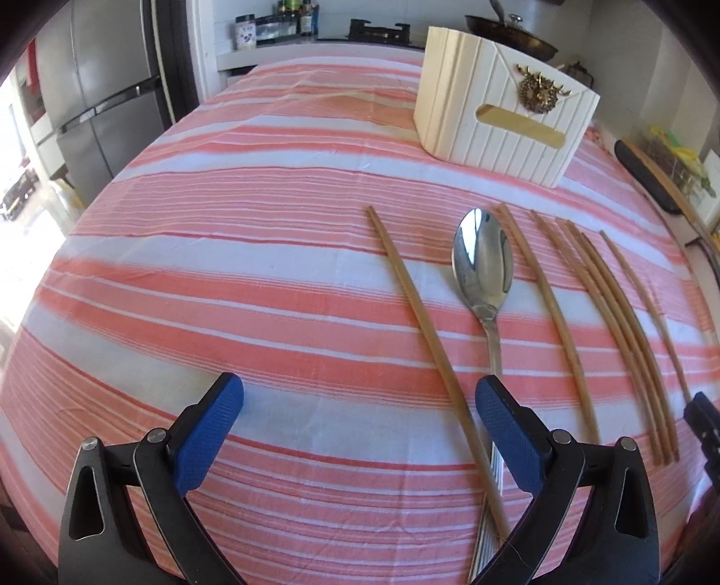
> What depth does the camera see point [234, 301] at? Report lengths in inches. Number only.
5.2
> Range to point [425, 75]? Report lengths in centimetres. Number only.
21.0
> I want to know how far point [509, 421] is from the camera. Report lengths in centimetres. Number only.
7.6
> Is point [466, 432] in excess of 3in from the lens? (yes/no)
yes
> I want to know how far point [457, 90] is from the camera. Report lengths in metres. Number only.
0.165
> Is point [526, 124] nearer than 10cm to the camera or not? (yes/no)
no
